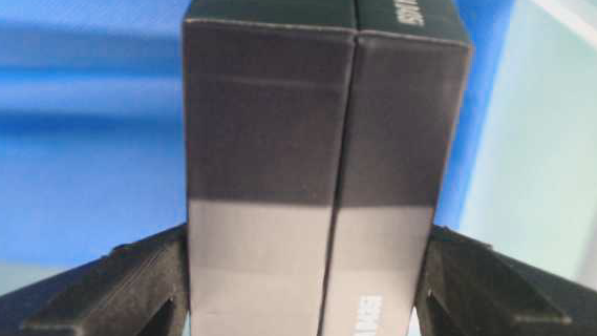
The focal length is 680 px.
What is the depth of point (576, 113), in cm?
22.7
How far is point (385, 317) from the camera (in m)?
0.15
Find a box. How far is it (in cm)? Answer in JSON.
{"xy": [319, 165], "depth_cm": 12.4}
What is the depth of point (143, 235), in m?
0.26
